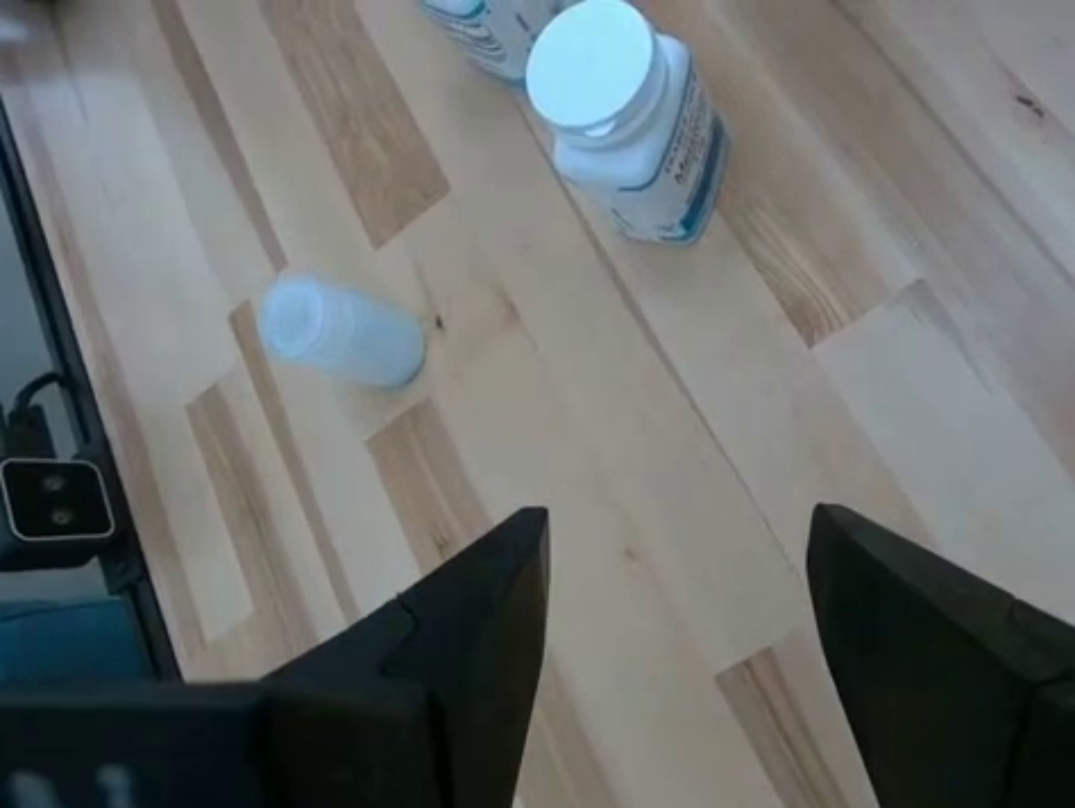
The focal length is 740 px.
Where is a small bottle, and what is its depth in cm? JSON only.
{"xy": [343, 334], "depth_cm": 27.3}
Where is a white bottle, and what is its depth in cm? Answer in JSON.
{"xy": [620, 96], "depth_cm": 20.4}
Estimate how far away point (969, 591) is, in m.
0.08
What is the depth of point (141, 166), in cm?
40.4
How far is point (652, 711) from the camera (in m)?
0.26
